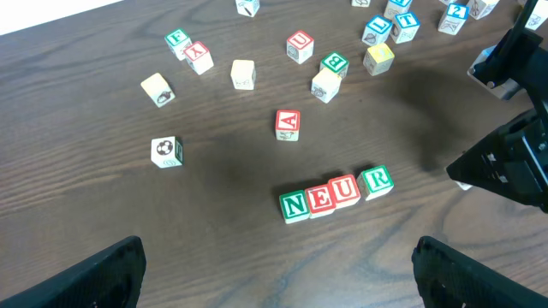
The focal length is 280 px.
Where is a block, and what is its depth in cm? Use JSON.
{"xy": [155, 85], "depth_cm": 38.9}
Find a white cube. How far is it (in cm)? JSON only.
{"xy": [326, 81], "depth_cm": 37.7}
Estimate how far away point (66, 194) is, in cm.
36.3
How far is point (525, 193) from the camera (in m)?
0.211
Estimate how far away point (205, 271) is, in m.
0.319
